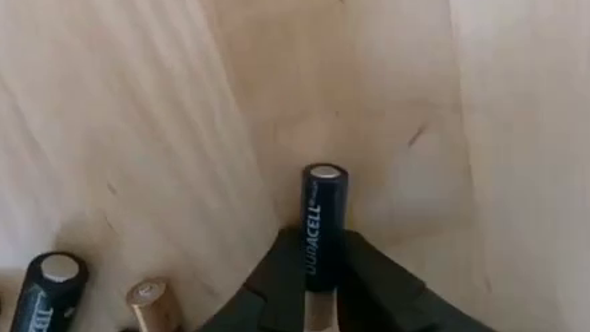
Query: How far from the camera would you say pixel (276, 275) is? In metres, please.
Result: 0.079 metres
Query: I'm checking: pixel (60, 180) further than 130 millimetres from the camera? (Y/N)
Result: N
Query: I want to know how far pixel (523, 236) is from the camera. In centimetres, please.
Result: 10.9 centimetres
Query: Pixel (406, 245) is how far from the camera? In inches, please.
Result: 4.3 inches
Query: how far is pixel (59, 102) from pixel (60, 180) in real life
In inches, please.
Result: 0.7 inches
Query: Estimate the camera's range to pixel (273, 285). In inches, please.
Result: 2.9 inches
